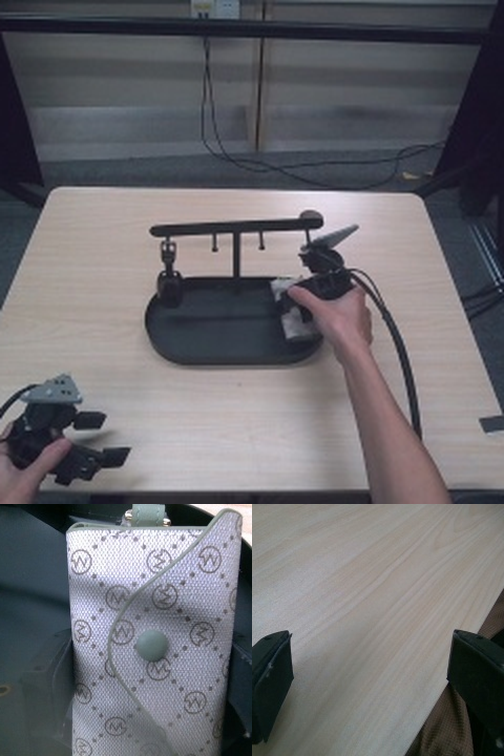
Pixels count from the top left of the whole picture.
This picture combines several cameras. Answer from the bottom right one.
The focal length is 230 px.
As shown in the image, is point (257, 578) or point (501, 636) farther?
point (501, 636)

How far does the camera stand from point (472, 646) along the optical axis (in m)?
0.087

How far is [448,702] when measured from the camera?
0.719 ft

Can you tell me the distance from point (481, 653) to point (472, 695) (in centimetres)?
1.7

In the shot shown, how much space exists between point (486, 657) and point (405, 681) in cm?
7.5

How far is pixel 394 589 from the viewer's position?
17.3cm

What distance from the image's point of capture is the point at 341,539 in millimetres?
170

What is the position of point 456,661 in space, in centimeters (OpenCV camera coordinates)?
(3.1, 1.3, 9.6)

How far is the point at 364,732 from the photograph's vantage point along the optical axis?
12.7 cm

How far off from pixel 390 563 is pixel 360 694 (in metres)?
0.103

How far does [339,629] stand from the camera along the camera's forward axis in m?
0.142

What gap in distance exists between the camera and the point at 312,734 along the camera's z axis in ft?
0.376

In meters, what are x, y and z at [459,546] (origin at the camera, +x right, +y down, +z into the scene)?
(0.076, -0.079, 0.226)

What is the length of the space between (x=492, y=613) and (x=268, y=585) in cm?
26.9

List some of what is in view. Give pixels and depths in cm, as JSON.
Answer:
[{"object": "table", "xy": [336, 583], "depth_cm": 15.4}]

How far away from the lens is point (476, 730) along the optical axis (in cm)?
21.8

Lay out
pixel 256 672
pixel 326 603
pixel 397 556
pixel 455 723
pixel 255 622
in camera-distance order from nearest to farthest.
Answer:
pixel 256 672
pixel 255 622
pixel 326 603
pixel 397 556
pixel 455 723

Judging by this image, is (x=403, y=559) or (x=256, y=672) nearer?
(x=256, y=672)
